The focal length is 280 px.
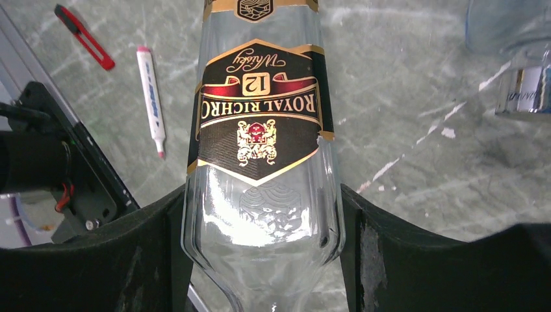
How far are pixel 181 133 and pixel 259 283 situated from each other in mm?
199

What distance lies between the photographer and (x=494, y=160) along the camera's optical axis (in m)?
0.188

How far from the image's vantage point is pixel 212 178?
4.41 inches

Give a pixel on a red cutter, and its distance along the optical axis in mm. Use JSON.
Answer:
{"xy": [83, 36], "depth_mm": 310}

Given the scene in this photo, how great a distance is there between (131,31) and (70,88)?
10.7 centimetres

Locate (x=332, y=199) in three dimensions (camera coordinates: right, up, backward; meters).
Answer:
(0.021, -0.018, -0.112)

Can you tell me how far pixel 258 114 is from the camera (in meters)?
0.121

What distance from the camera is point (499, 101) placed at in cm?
14.3

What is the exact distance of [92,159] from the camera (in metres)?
0.307

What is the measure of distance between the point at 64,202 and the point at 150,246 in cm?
29.6

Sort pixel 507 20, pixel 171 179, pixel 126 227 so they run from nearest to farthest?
pixel 126 227 → pixel 507 20 → pixel 171 179

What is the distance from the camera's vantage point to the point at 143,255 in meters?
0.085

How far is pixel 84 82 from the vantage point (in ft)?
1.036

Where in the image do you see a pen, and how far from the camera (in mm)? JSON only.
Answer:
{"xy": [150, 97], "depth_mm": 274}

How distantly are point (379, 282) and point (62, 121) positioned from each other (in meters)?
0.370

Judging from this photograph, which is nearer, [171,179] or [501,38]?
[501,38]

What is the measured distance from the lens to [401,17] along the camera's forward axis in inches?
8.09

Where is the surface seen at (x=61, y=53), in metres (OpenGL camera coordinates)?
(-0.257, 0.119, -0.327)

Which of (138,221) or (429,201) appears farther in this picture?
(429,201)
